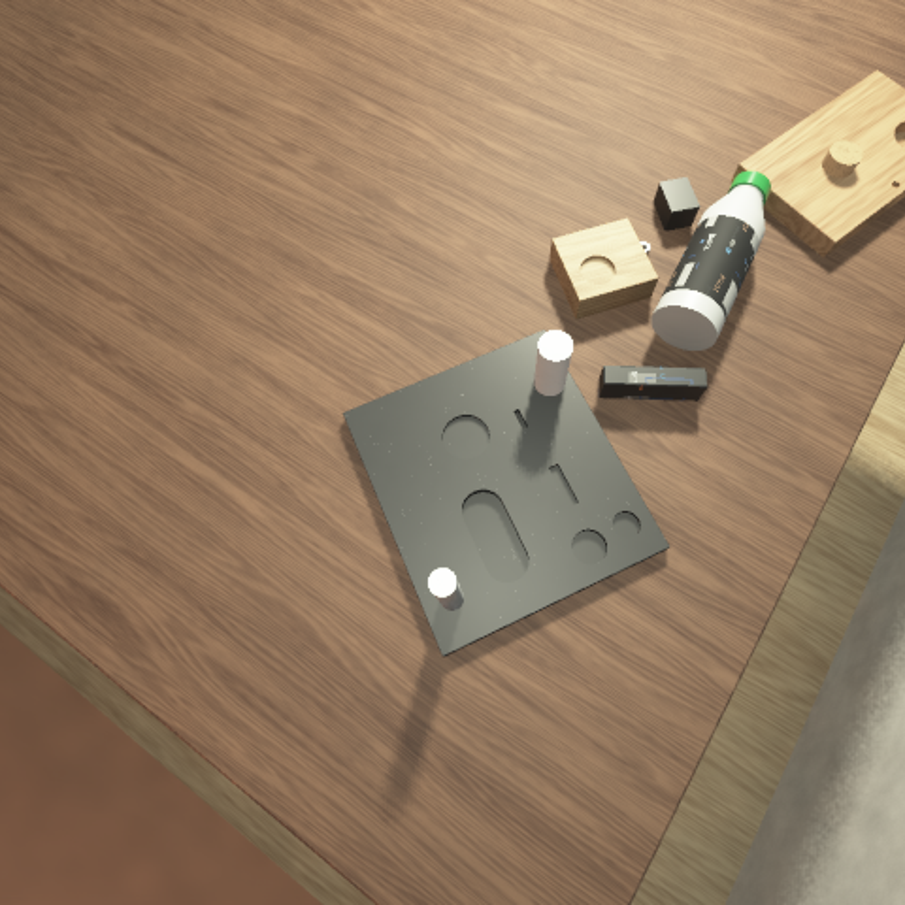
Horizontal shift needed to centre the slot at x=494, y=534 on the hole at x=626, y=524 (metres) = 0.088
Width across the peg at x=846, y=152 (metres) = 0.026
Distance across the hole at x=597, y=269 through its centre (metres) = 0.027
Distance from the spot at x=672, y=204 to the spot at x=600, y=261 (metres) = 0.080
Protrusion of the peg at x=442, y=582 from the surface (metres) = 0.070
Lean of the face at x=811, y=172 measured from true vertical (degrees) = 89
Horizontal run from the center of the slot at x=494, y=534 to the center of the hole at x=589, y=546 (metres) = 0.063
